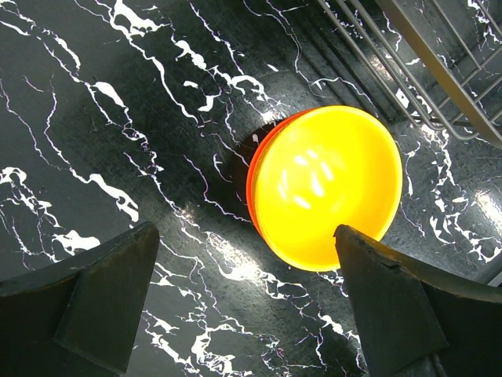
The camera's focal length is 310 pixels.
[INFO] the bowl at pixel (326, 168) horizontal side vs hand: Right.
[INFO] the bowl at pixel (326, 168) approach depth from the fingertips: 9 cm.
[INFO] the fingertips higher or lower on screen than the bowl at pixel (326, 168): Lower.
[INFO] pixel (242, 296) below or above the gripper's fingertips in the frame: Below.
